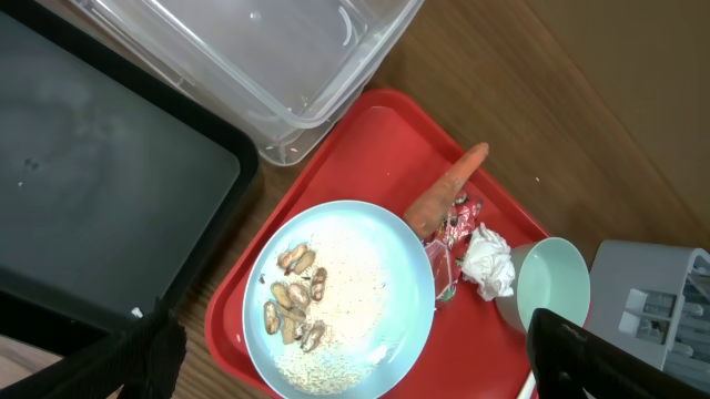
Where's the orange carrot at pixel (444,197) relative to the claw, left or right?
Right.

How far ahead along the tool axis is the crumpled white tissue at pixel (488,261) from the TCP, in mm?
Approx. 235 millimeters.

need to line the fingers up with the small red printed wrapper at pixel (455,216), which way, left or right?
Right.

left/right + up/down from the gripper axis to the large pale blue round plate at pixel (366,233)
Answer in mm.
The alignment correction needed for the large pale blue round plate at pixel (366,233) in gripper coordinates is 10 millimeters to the right and 108 millimeters down.

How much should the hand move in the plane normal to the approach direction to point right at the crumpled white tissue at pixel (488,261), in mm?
Aligning the claw with the crumpled white tissue at pixel (488,261) in the end effector's frame takes 137 millimeters to the right and 147 millimeters down.

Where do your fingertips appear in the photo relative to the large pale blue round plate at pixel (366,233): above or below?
The fingertips appear below the large pale blue round plate at pixel (366,233) in the photo.

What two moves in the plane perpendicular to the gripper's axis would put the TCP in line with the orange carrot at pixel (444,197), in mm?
The in-plane displacement from the gripper axis to the orange carrot at pixel (444,197) amounts to 87 millimeters to the right and 82 millimeters down.

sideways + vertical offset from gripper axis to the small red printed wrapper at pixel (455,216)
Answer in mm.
The alignment correction needed for the small red printed wrapper at pixel (455,216) in the gripper's own frame is 107 millimeters to the right and 115 millimeters down.

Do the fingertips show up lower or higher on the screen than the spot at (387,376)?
The fingertips are higher in the picture.

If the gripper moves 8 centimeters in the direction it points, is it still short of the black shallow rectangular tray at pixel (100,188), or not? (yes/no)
Yes.

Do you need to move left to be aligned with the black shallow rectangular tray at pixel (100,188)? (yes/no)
Yes.

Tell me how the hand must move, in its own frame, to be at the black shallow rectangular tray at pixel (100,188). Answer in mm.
The gripper should go 191 millimeters to the left, 37 millimeters down and 172 millimeters forward.

